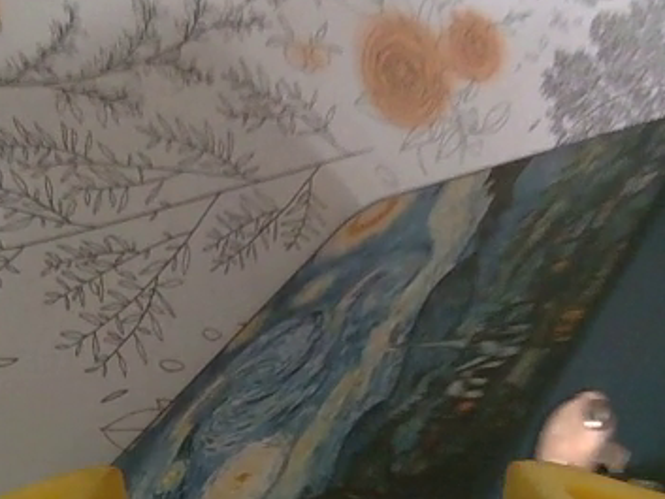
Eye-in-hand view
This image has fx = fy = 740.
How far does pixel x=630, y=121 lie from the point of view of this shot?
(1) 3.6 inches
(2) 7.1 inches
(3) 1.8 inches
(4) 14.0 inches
4
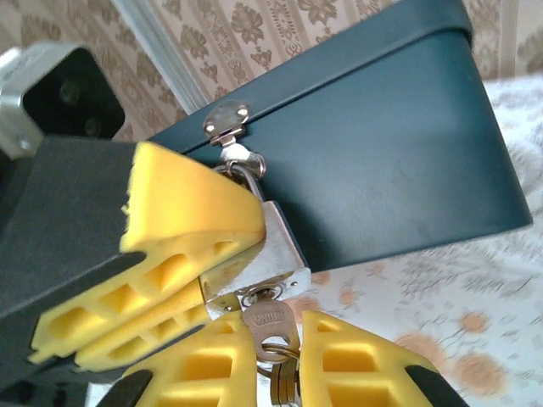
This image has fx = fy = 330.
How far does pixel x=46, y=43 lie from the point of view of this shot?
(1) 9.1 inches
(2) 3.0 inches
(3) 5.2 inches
3
